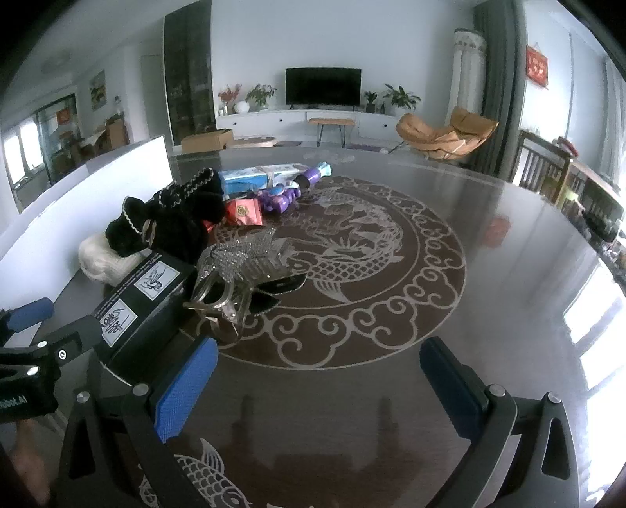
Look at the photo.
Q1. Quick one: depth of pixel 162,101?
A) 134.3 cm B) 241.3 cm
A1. B

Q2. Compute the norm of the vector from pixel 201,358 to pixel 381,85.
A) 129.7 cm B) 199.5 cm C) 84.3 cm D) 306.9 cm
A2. D

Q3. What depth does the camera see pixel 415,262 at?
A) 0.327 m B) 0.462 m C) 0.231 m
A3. C

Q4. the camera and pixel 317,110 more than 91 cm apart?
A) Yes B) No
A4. A

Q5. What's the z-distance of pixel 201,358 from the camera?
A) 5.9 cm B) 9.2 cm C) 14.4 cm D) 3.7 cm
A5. B

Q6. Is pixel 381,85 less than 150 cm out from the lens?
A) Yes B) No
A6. B

